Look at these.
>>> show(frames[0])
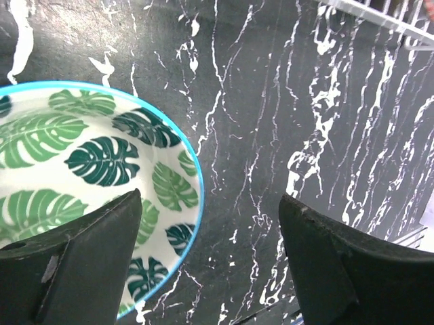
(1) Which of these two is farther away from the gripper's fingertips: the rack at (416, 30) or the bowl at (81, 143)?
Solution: the rack
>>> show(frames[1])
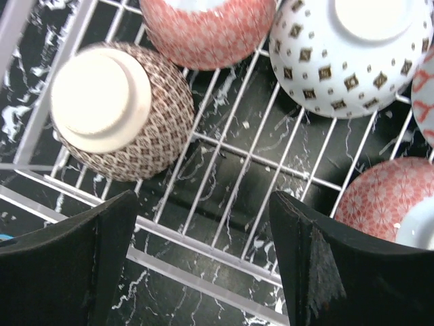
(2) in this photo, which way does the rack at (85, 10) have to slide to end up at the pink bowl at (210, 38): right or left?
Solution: right
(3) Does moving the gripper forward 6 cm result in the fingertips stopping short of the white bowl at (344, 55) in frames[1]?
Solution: yes
